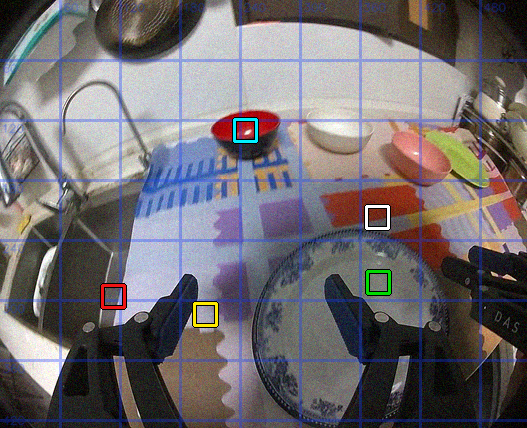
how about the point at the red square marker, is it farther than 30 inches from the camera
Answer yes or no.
No
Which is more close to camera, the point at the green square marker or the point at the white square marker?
The closer one is the point at the green square marker.
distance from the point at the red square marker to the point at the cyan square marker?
Straight line: 20.8 inches.
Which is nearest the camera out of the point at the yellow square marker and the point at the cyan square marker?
That would be the point at the yellow square marker.
